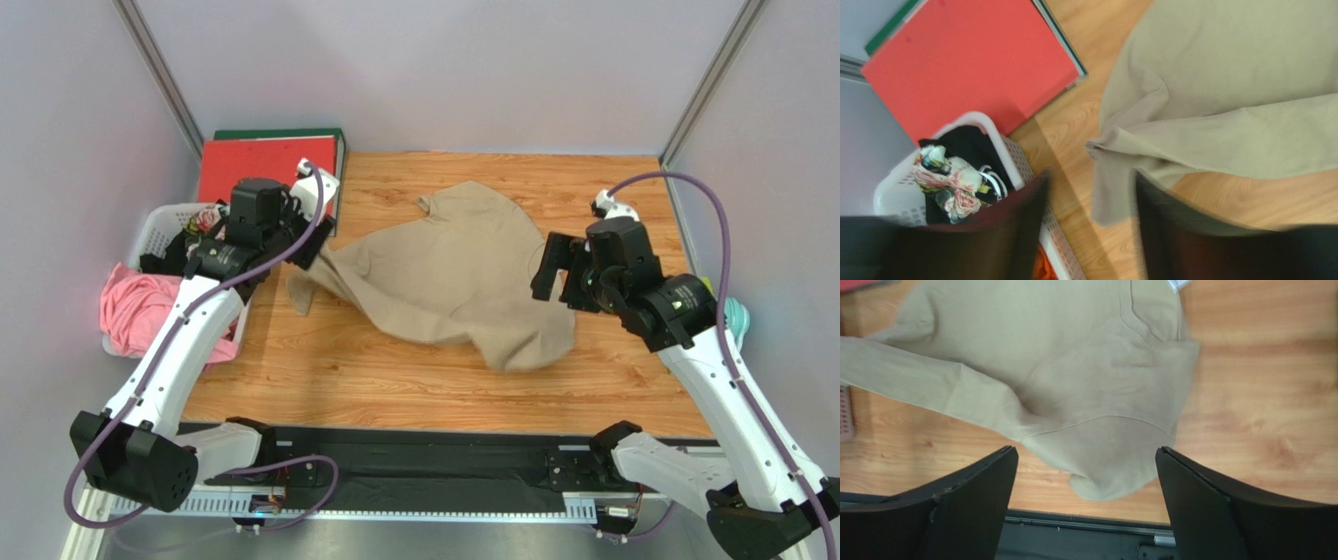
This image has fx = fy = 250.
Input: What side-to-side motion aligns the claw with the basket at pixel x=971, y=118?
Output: Maybe 16.3 centimetres left.
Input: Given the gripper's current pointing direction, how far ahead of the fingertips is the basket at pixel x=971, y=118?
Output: 15.9 centimetres forward.
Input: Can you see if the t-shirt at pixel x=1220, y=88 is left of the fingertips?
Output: no
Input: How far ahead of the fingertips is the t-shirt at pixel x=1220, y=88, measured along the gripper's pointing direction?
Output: The t-shirt at pixel x=1220, y=88: 19.9 centimetres.
